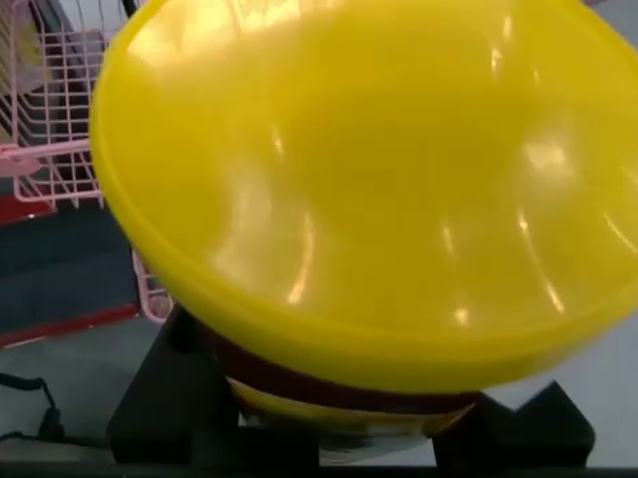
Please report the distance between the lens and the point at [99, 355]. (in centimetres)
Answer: about 95.3 centimetres
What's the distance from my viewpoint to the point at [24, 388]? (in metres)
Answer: about 0.902 metres
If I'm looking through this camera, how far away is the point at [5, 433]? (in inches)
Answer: about 34.4 inches
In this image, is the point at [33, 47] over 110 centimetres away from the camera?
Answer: no
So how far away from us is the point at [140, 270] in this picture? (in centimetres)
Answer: about 93.4 centimetres
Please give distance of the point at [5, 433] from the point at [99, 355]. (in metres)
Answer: about 0.232 metres
